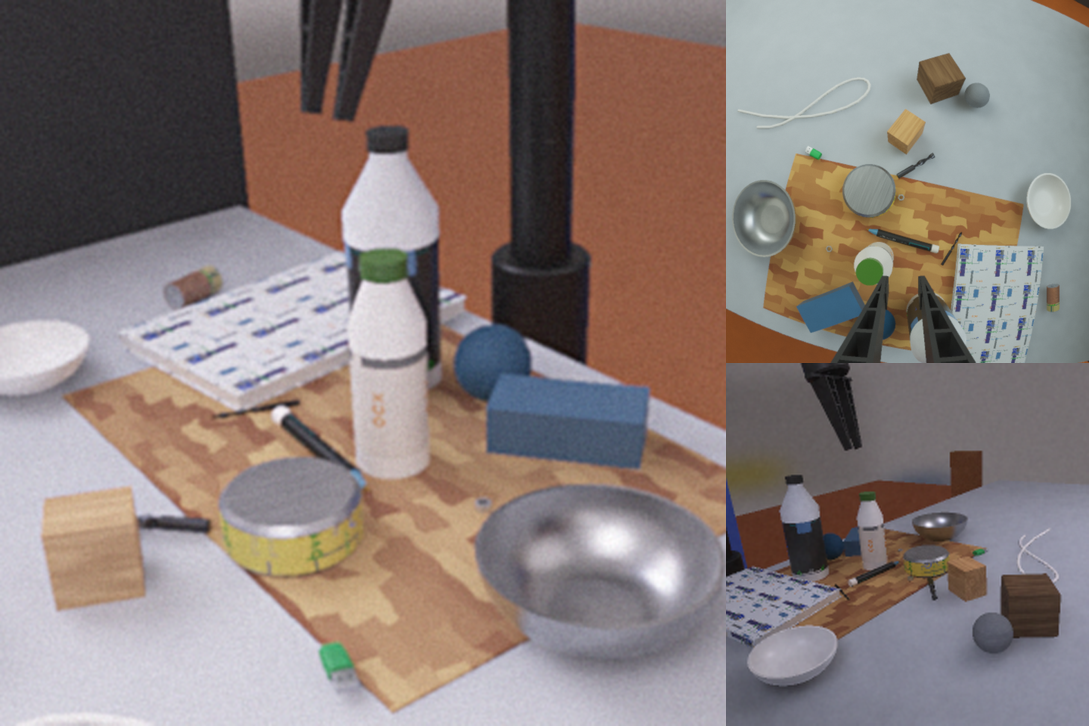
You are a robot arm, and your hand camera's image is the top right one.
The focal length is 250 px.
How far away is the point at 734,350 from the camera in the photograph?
3.447 ft

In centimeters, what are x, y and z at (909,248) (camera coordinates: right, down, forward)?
(0.3, 11.1, 40.3)

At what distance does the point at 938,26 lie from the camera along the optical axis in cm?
49.4

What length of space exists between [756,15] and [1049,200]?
856mm

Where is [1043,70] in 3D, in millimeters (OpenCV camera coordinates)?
(322, -261, 487)

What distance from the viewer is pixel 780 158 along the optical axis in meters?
0.423

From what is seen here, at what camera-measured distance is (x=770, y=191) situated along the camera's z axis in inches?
15.46

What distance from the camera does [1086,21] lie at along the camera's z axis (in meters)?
1.667

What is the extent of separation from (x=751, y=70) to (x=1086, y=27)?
3.169ft

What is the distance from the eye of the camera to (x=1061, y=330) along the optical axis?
0.384 meters

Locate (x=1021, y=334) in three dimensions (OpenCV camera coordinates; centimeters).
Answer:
(21.2, 28.4, 36.7)

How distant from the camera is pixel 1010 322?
0.371m

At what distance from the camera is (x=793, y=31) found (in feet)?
1.573

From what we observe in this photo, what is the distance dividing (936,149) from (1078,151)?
0.323 meters

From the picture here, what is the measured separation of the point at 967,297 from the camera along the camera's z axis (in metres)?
0.378

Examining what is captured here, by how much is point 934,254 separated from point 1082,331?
1.319 ft
